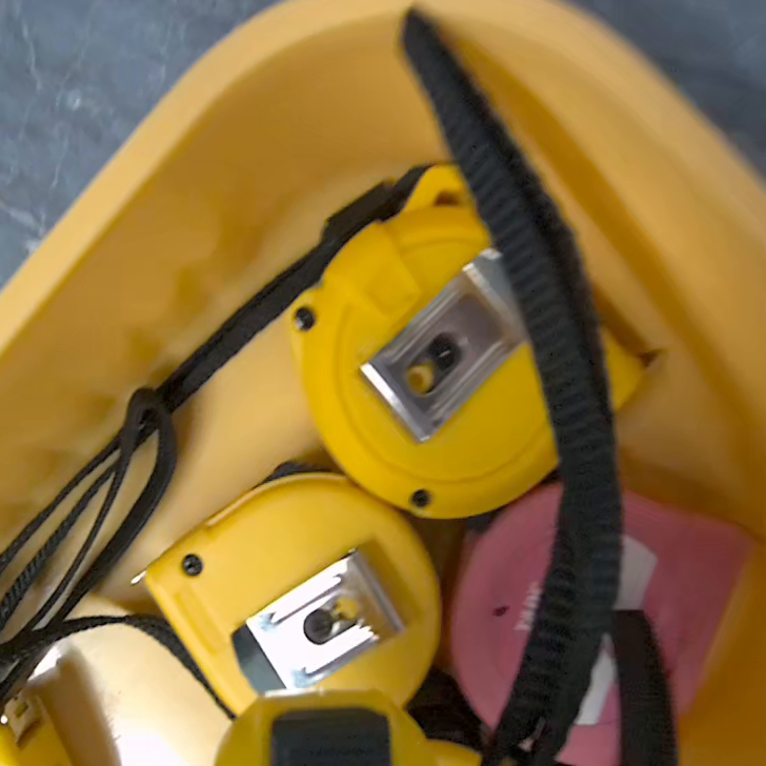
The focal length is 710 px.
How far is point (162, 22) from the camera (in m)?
0.163
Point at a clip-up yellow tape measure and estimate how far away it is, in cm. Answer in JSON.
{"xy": [298, 593], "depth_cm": 14.9}
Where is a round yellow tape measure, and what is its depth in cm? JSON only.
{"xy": [409, 335], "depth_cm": 13.8}
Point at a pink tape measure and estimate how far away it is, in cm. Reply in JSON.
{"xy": [684, 553], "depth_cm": 15.2}
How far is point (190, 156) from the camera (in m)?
0.113
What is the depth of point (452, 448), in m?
0.143
